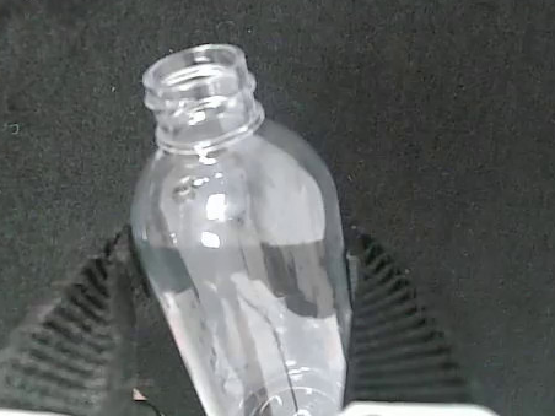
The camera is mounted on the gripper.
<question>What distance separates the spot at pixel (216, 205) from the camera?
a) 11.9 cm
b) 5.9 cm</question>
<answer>a</answer>
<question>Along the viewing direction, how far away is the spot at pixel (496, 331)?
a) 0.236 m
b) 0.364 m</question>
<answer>a</answer>
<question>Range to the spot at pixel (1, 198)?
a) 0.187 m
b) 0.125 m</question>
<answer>a</answer>
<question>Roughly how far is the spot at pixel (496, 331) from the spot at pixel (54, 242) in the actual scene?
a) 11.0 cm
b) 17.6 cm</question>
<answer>b</answer>
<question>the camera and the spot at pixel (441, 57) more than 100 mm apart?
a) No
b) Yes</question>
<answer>b</answer>
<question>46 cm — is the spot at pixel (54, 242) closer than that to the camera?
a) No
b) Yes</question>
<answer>b</answer>
